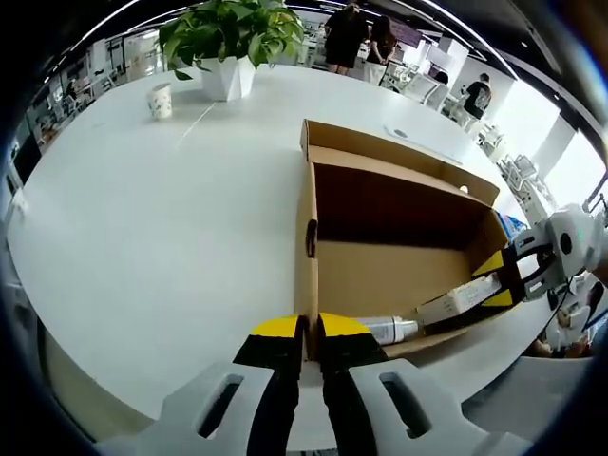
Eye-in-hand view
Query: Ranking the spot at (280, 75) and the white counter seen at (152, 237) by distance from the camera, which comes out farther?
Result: The spot at (280, 75).
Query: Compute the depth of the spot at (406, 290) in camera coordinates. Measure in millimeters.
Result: Close to 213 mm.
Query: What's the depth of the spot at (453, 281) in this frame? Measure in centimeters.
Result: 23.2 cm.
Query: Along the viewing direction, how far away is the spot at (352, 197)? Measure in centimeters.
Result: Around 19.3 cm.
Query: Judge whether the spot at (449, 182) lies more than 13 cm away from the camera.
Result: yes
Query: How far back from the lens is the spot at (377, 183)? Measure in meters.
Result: The camera is 0.181 m from the spot at (377, 183).
